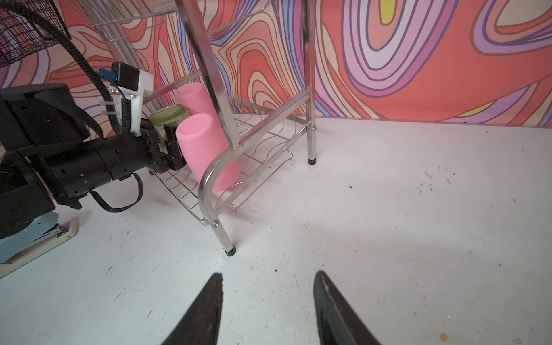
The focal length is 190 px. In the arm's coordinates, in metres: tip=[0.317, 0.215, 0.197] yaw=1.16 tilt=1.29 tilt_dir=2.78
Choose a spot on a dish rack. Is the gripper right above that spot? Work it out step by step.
Dish rack: pixel (263, 131)
Spot straight below the gripper: (293, 344)
Error right in the image ≈ -0.005 m
Error up in the image ≈ 0.183 m
Image right, in the arm's axes = (cos(yaw), sin(yaw)) = (cos(1.16), sin(1.16)) = (0.399, 0.917)
Image up, in the arm's axes = (-sin(yaw), cos(yaw)) = (-0.917, 0.399)
Move = error right * image right + error up * image up = -0.005 * (0.399, 0.917) + 0.183 * (-0.917, 0.399) = (-0.170, 0.068) m
Target = tip + move = (0.317, 0.215) + (-0.170, 0.068) = (0.147, 0.283) m
Length of the move = sqrt((-0.170)^2 + 0.068^2) = 0.183 m
Lined up (within 0.02 m)? 0.183 >= 0.02, so no
